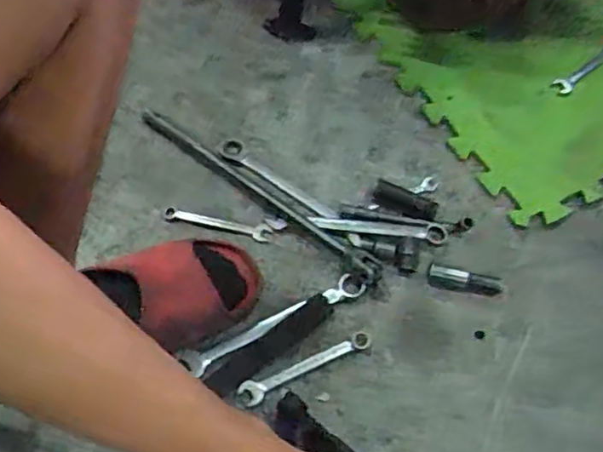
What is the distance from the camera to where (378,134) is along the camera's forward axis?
2.580 ft

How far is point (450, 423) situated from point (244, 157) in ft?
1.221

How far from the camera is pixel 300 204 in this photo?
737 millimetres

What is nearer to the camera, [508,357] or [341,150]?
[508,357]

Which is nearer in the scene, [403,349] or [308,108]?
[403,349]

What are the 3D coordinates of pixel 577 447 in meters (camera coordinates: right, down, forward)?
(0.263, 0.210, 0.618)

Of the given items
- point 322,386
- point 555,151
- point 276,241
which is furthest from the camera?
point 555,151

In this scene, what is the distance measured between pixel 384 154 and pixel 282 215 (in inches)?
5.96

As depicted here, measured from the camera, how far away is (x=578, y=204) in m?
0.752

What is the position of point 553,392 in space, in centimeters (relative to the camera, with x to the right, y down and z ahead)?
(25.1, 16.6, 64.4)

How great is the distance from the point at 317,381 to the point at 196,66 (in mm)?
454

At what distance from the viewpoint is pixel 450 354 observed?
66.4 cm

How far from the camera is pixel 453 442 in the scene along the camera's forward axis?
0.623 meters

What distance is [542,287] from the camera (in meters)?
0.697

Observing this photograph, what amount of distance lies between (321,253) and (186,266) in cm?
15.2

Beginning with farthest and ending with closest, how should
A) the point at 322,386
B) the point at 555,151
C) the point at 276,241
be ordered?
the point at 555,151, the point at 276,241, the point at 322,386

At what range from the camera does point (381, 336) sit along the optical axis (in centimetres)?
67.1

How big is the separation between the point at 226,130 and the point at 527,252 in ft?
1.248

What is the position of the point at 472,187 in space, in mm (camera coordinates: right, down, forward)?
(205, -46, 759)

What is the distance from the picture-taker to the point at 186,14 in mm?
853

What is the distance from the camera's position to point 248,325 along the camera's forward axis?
673 millimetres

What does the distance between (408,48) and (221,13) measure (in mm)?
267
